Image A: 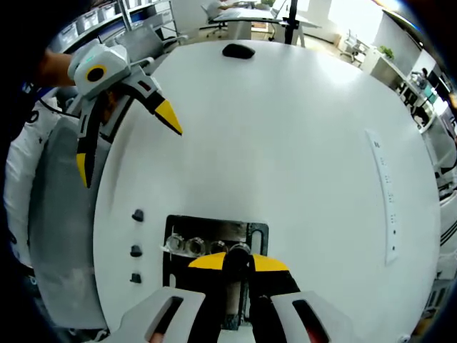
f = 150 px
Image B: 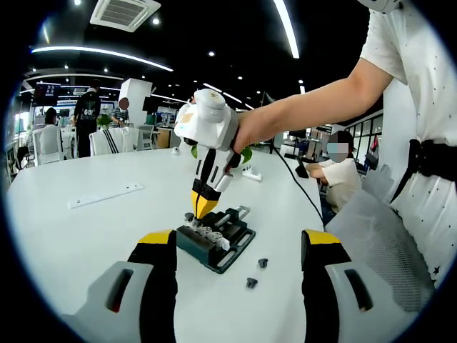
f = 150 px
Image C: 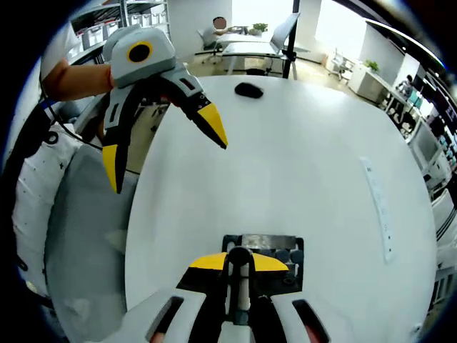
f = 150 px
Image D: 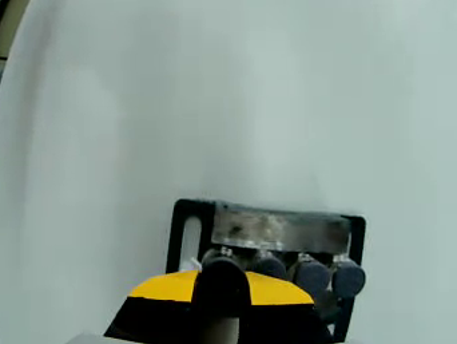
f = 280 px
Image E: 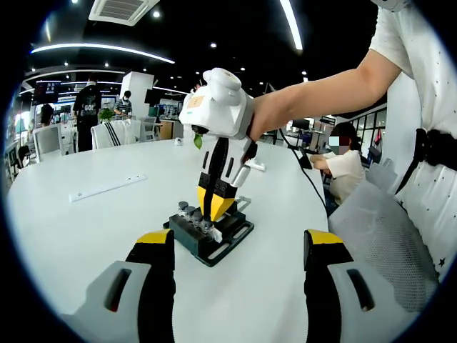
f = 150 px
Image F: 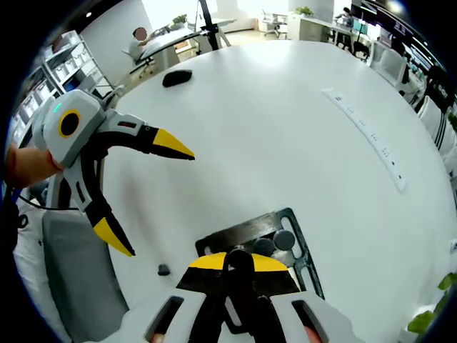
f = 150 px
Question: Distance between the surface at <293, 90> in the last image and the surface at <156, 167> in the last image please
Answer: 33.2 centimetres

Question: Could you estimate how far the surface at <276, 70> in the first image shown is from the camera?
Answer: 29.8 centimetres

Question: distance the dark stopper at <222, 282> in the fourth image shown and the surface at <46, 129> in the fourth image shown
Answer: 18.7 centimetres

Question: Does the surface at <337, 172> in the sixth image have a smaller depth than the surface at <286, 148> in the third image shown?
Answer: yes

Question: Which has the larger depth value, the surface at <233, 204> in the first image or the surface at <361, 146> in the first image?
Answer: the surface at <361, 146> in the first image

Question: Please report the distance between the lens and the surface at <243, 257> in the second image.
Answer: 25.4 centimetres

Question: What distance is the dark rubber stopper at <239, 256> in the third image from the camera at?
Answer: 11.4 centimetres

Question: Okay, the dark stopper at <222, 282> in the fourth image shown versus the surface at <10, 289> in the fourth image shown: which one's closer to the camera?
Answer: the dark stopper at <222, 282> in the fourth image shown

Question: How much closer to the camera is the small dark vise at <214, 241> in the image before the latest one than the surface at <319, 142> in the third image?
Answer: 10.7 centimetres

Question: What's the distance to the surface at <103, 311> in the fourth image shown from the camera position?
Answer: 18.2 centimetres

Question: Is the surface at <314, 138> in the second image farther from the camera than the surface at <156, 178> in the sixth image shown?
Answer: yes

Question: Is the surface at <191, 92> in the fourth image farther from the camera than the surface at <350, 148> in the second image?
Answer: no

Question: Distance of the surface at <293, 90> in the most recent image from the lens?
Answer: 28.4 centimetres

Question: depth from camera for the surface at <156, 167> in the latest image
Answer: 24.3 centimetres

